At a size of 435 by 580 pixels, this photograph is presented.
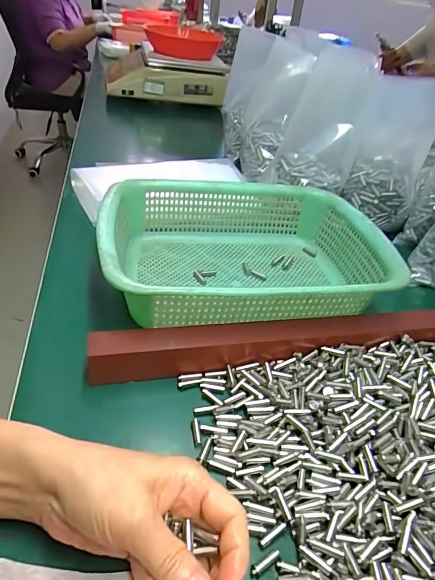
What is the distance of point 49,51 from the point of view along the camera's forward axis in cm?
194.0

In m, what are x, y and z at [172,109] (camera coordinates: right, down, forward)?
(-0.120, -0.482, 1.018)

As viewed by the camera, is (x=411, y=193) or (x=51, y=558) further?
(x=411, y=193)

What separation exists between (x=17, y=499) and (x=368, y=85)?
59.1cm

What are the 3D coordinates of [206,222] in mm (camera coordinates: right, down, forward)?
(-15, -90, 506)

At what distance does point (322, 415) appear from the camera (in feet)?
1.009

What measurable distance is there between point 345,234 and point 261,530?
0.344 m

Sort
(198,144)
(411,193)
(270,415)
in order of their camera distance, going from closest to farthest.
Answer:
(270,415) < (411,193) < (198,144)

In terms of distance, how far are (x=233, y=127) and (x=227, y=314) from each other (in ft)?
1.758

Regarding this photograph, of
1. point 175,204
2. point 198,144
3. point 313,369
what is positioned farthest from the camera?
point 198,144

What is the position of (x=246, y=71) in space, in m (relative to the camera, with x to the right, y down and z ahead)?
(0.055, -0.418, 0.728)

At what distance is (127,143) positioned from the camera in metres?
1.133

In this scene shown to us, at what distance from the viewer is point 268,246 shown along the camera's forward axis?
51.8 cm

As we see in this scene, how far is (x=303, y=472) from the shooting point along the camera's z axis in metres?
0.280

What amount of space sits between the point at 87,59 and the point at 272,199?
2.023m

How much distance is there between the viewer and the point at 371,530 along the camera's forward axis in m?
0.247

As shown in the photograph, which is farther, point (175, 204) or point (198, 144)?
point (198, 144)

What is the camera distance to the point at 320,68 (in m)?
0.507

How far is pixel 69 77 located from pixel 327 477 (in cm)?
229.5

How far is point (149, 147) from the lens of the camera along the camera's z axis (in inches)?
42.97

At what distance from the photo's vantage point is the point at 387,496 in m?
0.269

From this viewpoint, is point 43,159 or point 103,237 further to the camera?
point 43,159

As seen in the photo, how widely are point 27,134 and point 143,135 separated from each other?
1626 mm
